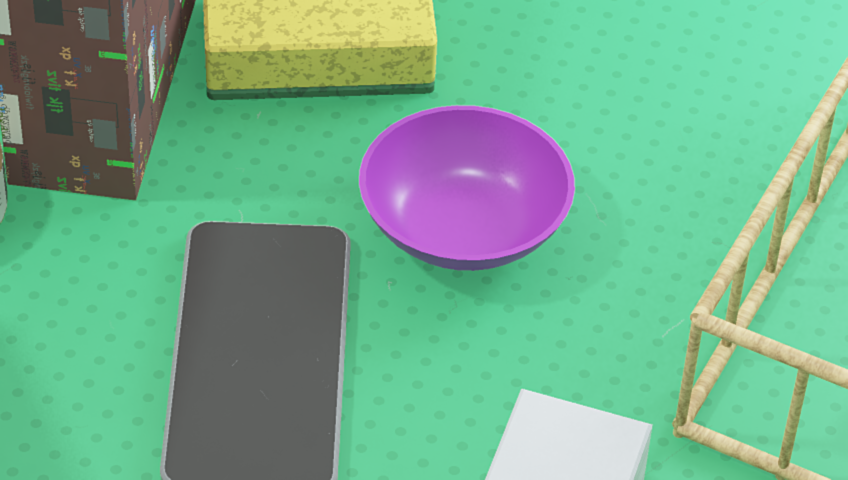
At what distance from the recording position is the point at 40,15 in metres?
1.125

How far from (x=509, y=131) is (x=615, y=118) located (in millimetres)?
67

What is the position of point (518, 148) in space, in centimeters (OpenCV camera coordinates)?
(4.4, -4.2, 120.9)

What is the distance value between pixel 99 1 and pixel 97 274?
0.131 metres

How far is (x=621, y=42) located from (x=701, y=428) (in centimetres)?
25.2

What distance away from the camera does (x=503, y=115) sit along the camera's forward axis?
1208mm

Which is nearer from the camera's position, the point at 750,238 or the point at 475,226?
the point at 750,238

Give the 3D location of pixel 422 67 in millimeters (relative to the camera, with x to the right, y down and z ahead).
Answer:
(-1, -82, 1244)

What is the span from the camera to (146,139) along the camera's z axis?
1.209 meters

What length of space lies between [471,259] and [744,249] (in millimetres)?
126

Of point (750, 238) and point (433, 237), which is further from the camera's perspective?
point (433, 237)

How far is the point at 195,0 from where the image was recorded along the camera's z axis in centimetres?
129.6

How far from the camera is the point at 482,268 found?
115.7cm

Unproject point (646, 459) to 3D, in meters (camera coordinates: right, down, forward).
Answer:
(0.092, 0.091, 1.079)

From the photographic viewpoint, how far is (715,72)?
127.6cm

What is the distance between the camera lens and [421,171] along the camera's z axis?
1.211 metres

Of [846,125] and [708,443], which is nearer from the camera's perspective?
[708,443]

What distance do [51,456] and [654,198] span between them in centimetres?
31.0

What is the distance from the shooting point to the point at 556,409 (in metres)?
1.067

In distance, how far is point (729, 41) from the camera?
4.238 feet

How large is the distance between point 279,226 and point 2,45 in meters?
0.149
